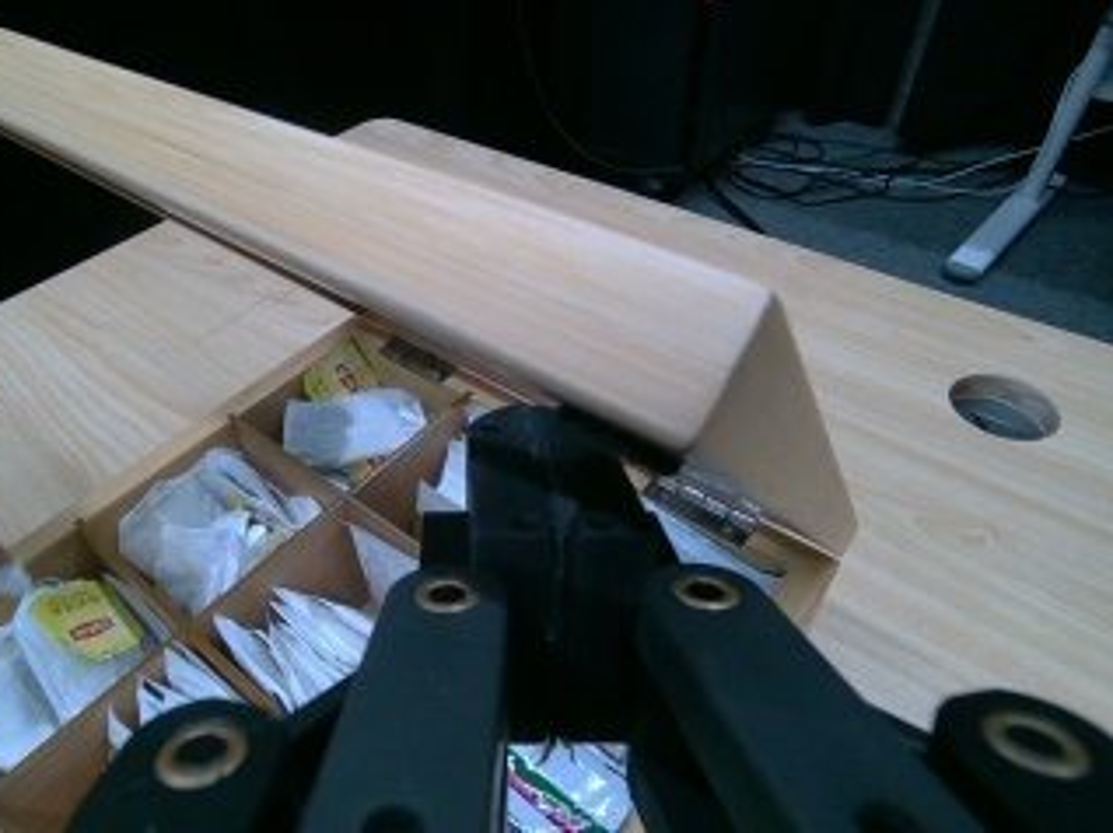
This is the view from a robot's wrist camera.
- Ignore everything else; how wide is the yellow label seen at (82,614) (cm)? Roughly is fine. Answer in a sentence.
- The true width of the yellow label seen at (82,614) is 2 cm.
